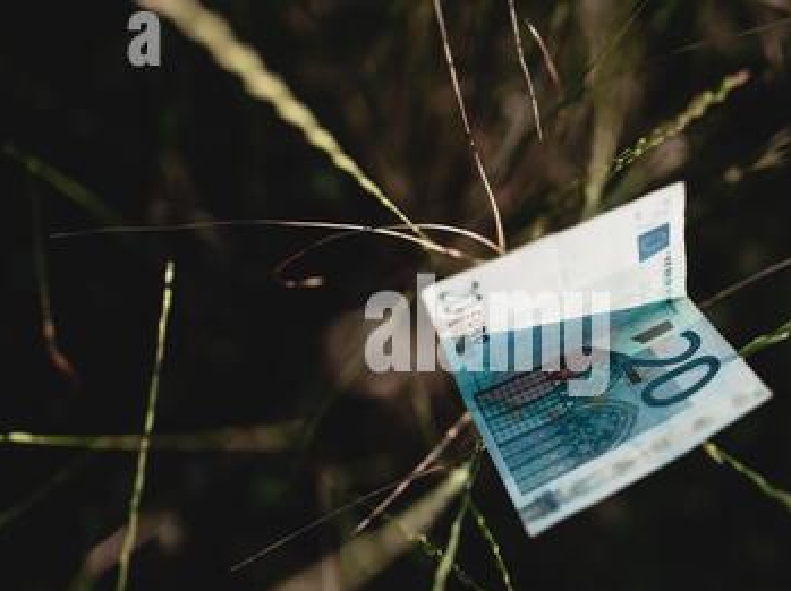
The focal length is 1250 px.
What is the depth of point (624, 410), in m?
0.319
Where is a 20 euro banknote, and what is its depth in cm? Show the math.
Position in the image: (590, 356)
Edge pixels: (508, 492), (681, 184)
Size in pixels = √((681 - 508)² + (492 - 184)²) = 353 px
Physical size ≈ 9.1 cm
Depth = focal length · physical size / size in pixels = 1250 · 9.1 / 353 = 32.2 cm
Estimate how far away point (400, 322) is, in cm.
42.2
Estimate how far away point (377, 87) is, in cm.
42.9
